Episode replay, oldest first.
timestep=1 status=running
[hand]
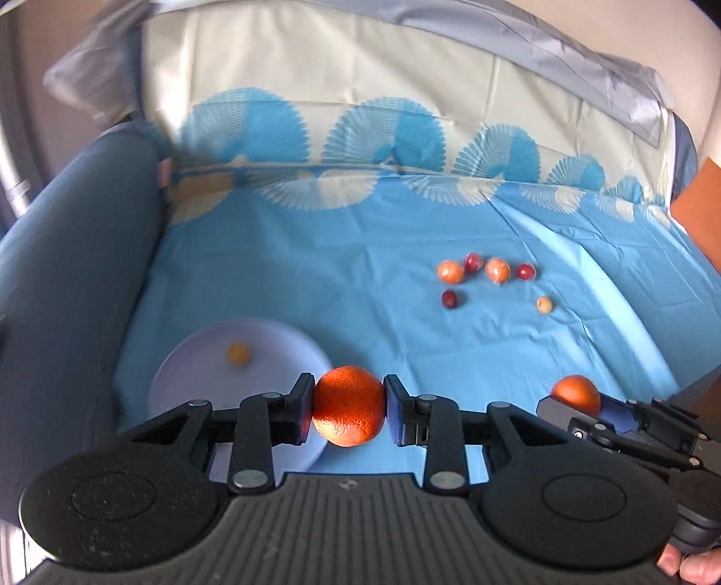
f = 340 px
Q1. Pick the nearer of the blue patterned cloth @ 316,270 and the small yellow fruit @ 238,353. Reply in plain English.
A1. Going with the small yellow fruit.

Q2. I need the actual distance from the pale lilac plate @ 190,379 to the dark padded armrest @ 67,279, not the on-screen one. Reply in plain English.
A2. About 18.0 centimetres.

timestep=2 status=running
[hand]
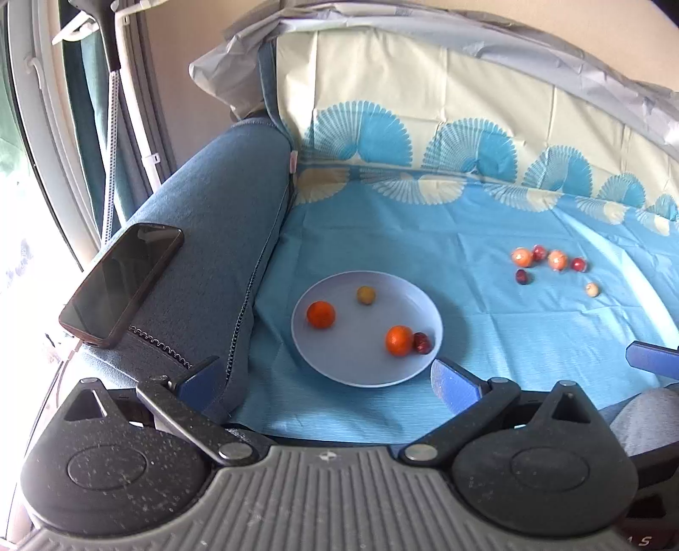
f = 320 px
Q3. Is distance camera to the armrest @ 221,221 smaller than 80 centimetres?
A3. Yes.

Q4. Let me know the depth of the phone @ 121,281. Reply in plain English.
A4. The depth is 25.8 centimetres.

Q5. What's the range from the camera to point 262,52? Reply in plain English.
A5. It's about 59.1 centimetres away.

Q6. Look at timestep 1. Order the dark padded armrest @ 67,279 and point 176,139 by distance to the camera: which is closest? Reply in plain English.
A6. The closer one is the dark padded armrest @ 67,279.

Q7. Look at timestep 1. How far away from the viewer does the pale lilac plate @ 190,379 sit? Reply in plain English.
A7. 33.0 centimetres, roughly.

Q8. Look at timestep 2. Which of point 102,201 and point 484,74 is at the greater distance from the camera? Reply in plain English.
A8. point 102,201

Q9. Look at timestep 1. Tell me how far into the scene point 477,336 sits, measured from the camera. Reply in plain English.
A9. Roughly 42.6 centimetres.

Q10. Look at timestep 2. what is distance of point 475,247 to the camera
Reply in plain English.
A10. I'd say 56.0 centimetres.

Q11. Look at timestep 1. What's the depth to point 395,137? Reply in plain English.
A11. The camera is 62.6 centimetres from point 395,137.

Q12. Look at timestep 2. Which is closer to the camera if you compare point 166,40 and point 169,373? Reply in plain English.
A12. Point 169,373 sits closer.

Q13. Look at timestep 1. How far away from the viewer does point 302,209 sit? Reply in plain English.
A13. About 58.2 centimetres.

